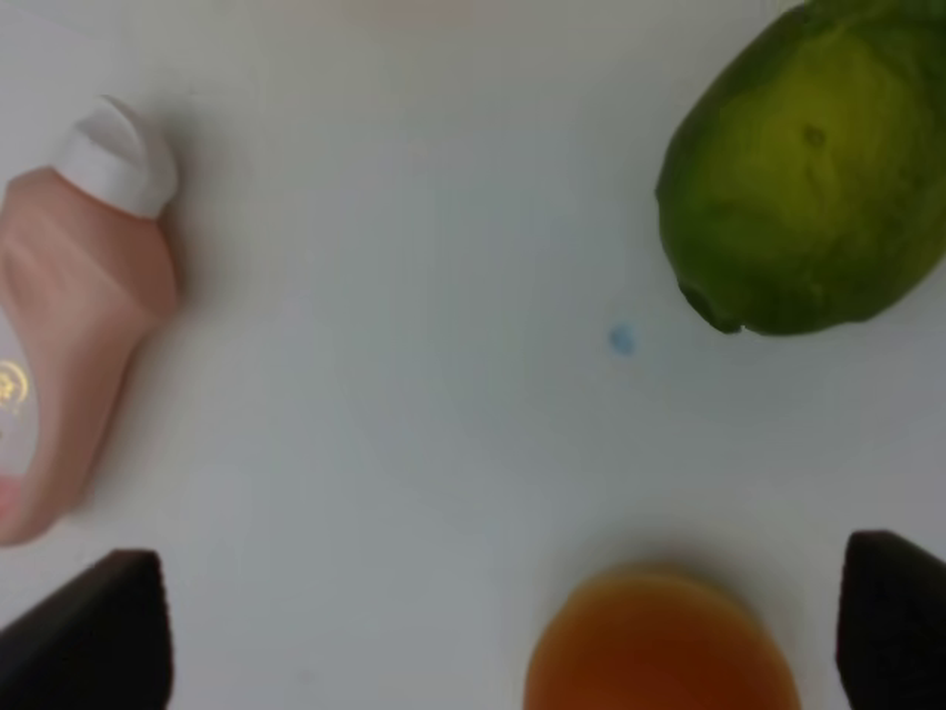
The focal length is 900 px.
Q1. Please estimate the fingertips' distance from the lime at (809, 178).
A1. 11.2 cm.

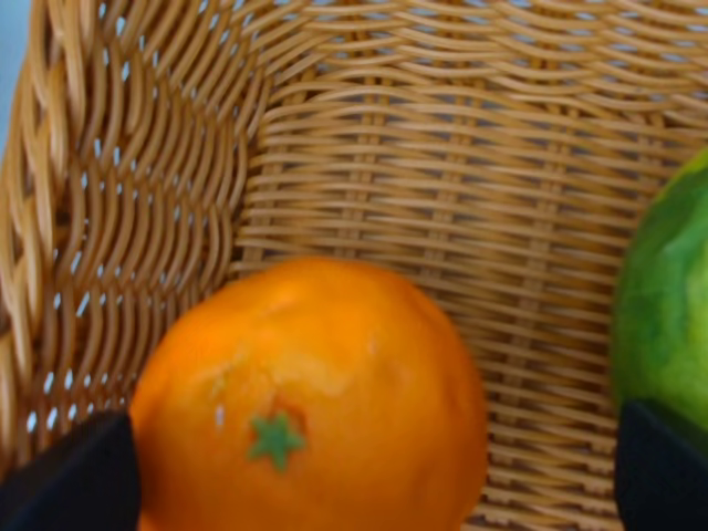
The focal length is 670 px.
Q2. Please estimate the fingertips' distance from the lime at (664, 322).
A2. 7.1 cm.

